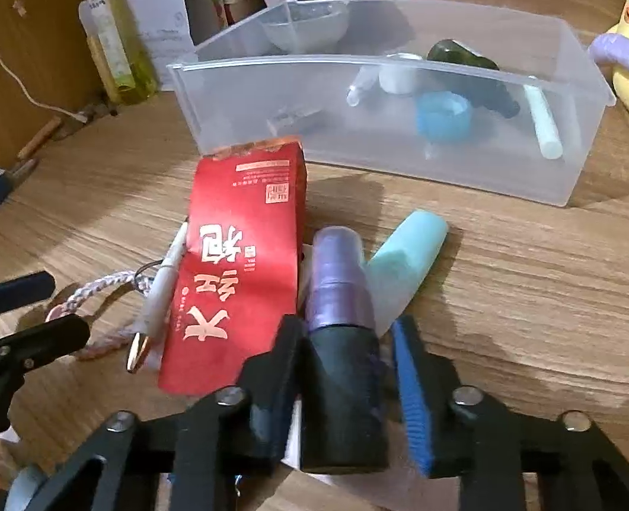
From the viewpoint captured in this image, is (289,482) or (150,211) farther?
(150,211)

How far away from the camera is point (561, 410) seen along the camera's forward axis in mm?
108

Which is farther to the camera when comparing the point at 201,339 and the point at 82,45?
the point at 82,45

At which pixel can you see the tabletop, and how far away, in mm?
(559,294), 139 mm

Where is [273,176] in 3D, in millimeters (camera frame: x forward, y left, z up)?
(171, 20, 37)

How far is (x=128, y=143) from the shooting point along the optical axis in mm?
313

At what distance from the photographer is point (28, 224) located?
262 mm

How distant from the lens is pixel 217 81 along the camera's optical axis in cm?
20.0

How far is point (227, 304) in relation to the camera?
0.459 ft

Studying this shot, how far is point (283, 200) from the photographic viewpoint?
6.39 inches

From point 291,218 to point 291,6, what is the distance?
252mm

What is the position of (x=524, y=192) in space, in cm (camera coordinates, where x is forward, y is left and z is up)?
(17.6, -11.6, 3.4)

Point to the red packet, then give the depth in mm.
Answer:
(239,271), 149 mm

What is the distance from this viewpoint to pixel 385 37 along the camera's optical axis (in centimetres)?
27.7

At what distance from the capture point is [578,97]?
0.391ft

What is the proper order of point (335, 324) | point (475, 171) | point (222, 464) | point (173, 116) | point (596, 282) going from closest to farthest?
point (222, 464), point (335, 324), point (596, 282), point (475, 171), point (173, 116)

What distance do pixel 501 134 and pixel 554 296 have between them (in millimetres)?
82

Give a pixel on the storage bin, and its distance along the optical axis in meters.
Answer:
(580, 152), 0.141 meters

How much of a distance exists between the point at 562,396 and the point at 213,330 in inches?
5.45

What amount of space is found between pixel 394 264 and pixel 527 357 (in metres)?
0.070
